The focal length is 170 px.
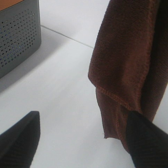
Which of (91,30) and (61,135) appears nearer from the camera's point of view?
(61,135)

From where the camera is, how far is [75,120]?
1.265 ft

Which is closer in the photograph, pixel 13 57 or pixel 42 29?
pixel 13 57

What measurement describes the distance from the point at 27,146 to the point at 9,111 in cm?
32.3

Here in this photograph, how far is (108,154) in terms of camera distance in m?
0.343

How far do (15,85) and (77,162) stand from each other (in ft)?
0.778

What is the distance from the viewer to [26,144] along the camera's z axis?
9.5 centimetres

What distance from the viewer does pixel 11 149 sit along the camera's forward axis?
0.076 m

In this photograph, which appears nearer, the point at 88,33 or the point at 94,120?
the point at 94,120

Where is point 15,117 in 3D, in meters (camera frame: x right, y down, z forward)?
(-0.147, 0.072, 0.380)

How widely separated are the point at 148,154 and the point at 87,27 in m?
0.618

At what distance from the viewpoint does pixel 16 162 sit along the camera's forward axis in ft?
0.270

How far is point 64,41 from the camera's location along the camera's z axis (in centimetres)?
58.3

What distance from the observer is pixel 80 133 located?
366 mm

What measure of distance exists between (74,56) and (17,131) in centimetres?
45.9

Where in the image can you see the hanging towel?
(132, 56)

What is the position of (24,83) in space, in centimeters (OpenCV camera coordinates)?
(-15.0, -0.1, 44.6)

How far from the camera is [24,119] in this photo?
0.103 metres
